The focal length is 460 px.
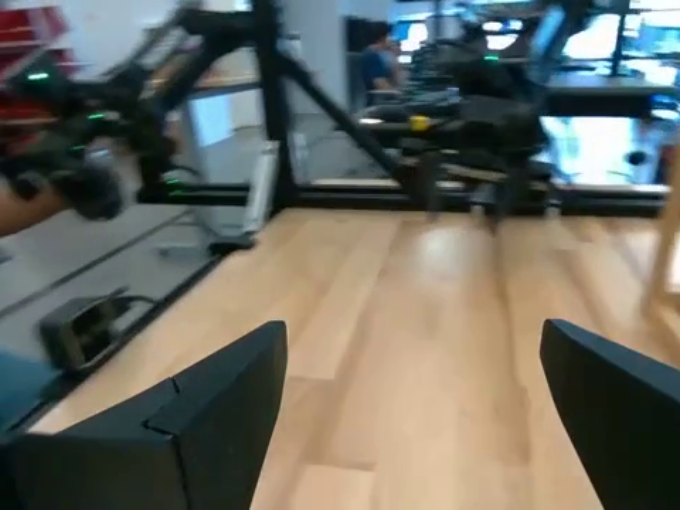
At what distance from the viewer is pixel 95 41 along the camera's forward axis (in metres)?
3.957

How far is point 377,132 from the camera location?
114.4 centimetres

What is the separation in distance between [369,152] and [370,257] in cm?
21.0

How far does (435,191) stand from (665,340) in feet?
0.886

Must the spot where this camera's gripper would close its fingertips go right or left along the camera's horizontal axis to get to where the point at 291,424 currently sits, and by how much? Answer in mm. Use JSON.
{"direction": "left", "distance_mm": 51}

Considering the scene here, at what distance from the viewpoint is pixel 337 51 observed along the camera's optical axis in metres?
4.309

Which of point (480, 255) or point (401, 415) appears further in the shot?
point (480, 255)

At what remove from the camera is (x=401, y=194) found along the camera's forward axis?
0.730 meters

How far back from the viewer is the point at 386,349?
38.4 cm

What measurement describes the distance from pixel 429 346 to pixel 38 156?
1.791ft

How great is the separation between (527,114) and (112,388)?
47.7 centimetres

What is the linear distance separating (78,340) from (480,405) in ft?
1.015

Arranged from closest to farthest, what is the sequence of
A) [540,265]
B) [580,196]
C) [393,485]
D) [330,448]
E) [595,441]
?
[595,441] < [393,485] < [330,448] < [540,265] < [580,196]

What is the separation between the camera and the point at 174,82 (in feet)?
2.696

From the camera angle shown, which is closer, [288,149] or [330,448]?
[330,448]

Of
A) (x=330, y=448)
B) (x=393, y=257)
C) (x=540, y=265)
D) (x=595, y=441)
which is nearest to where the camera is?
(x=595, y=441)

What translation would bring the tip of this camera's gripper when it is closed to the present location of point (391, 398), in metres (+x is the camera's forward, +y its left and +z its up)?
(0.221, -0.019, -0.084)

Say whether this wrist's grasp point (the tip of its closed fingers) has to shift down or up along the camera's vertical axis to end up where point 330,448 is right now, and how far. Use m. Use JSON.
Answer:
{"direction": "down", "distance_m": 0.103}

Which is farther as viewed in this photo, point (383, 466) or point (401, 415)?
point (401, 415)

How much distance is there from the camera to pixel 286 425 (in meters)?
0.314

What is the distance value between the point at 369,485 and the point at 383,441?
34 millimetres

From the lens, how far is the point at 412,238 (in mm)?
605

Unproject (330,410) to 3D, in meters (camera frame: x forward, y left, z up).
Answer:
(0.323, 0.006, -0.108)

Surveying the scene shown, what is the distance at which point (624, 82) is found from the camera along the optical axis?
3.315ft

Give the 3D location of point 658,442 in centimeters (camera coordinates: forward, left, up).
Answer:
(6.5, -4.8, -2.8)

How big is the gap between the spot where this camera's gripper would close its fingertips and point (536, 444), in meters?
0.224

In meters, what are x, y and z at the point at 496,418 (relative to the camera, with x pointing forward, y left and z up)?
(0.302, -0.106, -0.110)
